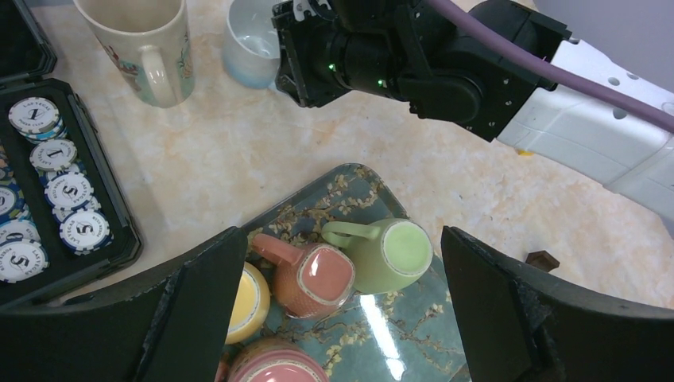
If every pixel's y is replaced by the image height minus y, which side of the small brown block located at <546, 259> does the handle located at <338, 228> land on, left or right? left
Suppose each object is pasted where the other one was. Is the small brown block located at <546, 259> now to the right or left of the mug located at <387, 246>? left
